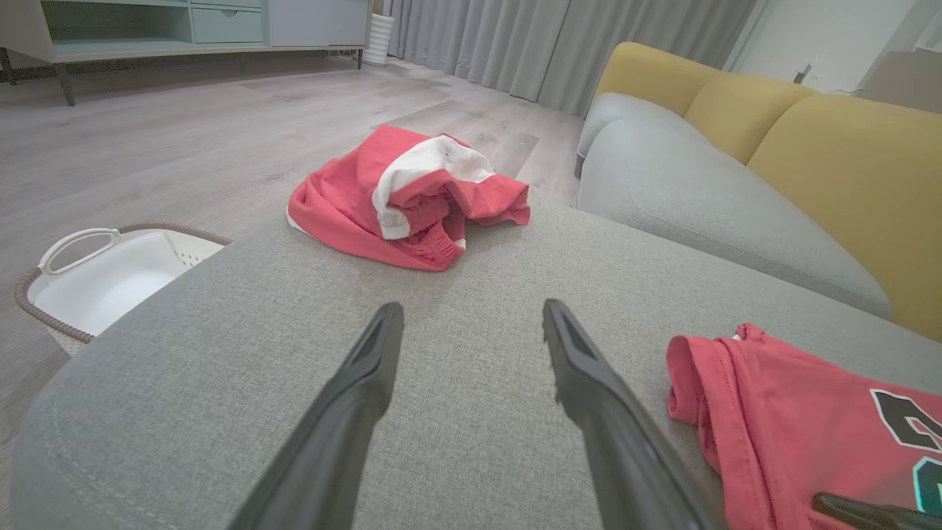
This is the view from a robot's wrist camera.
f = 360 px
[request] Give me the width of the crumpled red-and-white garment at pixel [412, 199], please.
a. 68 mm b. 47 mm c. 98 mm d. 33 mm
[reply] c
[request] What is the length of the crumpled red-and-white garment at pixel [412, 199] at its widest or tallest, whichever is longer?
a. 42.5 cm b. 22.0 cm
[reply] b
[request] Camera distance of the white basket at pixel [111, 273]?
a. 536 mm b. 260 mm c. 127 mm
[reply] a
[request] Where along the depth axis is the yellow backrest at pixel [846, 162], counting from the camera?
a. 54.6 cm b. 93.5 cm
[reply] b
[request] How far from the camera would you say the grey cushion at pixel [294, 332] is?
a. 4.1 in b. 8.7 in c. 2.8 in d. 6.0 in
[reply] b
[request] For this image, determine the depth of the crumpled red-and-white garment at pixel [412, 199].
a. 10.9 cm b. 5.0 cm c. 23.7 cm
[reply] c
